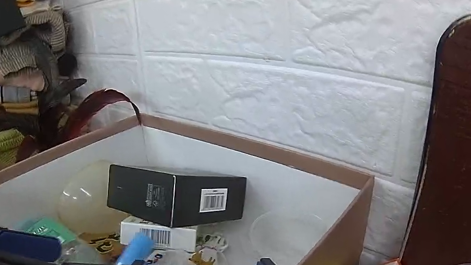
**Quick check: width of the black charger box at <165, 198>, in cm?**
roughly 4.7 cm

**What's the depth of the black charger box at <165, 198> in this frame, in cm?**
roughly 28.9 cm

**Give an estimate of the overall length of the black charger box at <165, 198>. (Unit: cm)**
roughly 13.6 cm

